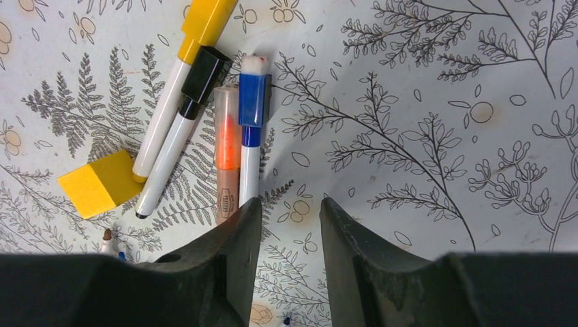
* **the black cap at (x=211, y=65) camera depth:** 12.8 cm.
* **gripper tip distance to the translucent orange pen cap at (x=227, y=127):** 4.8 cm.
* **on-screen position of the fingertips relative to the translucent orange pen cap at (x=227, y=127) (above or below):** Below.
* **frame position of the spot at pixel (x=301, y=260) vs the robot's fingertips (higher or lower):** Lower.
